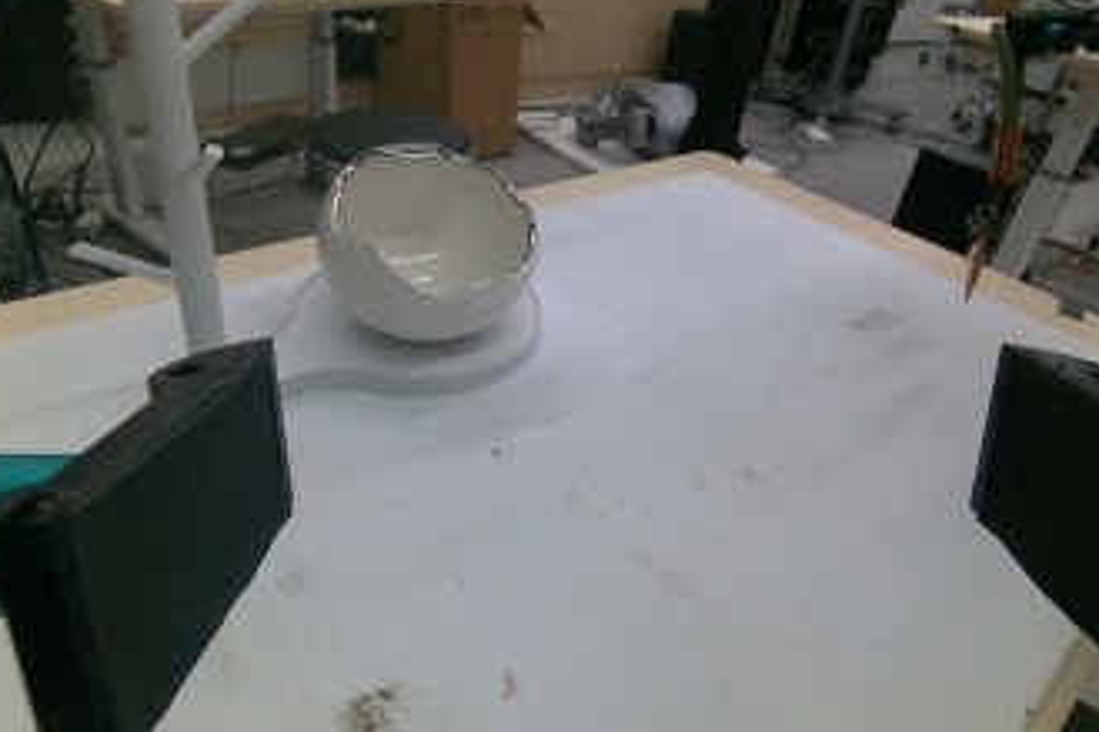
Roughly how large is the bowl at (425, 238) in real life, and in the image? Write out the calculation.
Actual span ~ 13.1 cm
Edges: (319, 245), (532, 245)
Span in pixels = 532 - 319 = 213 px
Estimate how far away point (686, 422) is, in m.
0.454
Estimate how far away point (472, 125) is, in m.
2.494
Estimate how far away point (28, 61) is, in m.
2.351
